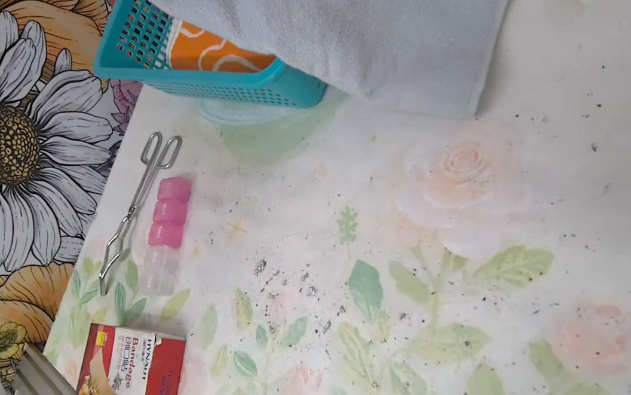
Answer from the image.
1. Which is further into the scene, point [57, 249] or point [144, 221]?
point [57, 249]
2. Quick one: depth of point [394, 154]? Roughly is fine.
about 39 centimetres
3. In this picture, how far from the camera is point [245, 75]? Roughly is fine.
about 37 centimetres
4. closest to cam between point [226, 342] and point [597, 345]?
point [597, 345]
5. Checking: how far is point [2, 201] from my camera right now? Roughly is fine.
about 56 centimetres
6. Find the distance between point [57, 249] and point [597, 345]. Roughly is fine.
about 72 centimetres
